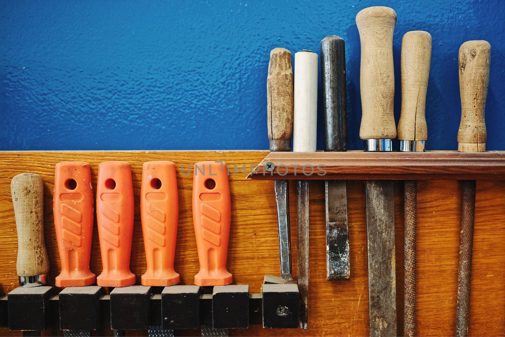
Give me the longest visible dimension of the steel blade seen at (302, 249). Round it. Tell me briefly.
Approximately 14 cm.
Where along the depth axis is the steel blade seen at (302, 249), counting from the camera? Round it. Tell me briefly.
About 39 cm from the camera.
Check whether the wooden chisel handle seen at (377, 72) measures more than 5.8 cm from side to side.
No.
Size comparison between the chisel seen at (305, 145) and the orange plastic handle seen at (115, 223), please. Which is bigger? Tell me briefly.
The chisel.
